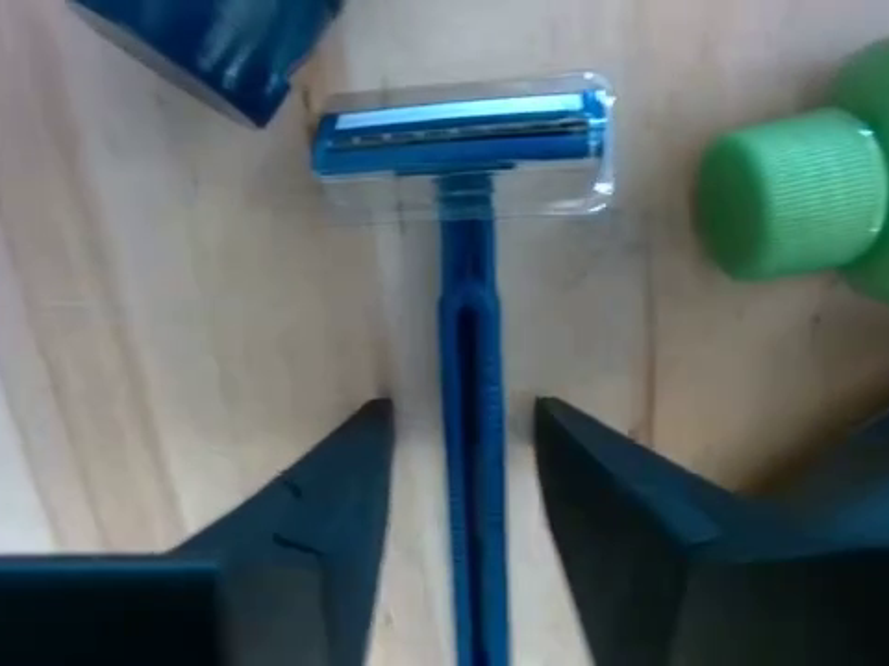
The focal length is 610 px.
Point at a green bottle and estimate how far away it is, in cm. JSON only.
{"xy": [865, 195], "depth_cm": 8.0}
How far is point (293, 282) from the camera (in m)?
0.09
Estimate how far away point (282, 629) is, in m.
0.05
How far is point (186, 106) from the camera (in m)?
0.09
